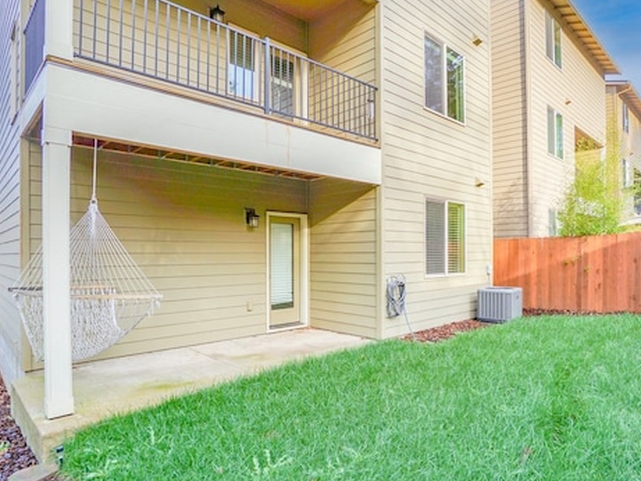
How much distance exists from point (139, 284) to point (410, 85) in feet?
16.1

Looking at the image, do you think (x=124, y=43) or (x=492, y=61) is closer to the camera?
(x=124, y=43)

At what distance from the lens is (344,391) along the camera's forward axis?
13.2 ft

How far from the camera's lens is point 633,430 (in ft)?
9.12

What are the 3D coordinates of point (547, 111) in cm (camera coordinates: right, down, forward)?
(577, -327, 1095)

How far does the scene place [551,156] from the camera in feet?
36.5

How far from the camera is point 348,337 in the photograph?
6759mm

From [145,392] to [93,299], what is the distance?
38.3 inches

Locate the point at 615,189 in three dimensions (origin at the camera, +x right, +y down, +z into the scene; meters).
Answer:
(6.96, -1.20, 10.04)

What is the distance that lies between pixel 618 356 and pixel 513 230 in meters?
6.24

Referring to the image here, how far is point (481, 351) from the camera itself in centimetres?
526

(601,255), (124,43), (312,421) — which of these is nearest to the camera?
(312,421)

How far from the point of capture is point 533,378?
4.05 metres

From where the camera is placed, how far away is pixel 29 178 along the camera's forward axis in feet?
15.8

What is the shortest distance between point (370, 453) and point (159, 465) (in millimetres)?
1275

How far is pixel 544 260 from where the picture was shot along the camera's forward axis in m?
8.92

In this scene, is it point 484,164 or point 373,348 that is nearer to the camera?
point 373,348

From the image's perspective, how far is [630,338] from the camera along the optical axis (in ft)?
17.7

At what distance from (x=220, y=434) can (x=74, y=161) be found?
3696 millimetres

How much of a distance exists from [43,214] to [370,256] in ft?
13.4

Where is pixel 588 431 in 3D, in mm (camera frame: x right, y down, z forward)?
(1767, 1259, 2831)

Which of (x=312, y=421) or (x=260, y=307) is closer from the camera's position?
(x=312, y=421)

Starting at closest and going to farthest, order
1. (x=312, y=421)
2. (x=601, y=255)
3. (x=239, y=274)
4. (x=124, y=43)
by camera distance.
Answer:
1. (x=312, y=421)
2. (x=124, y=43)
3. (x=239, y=274)
4. (x=601, y=255)
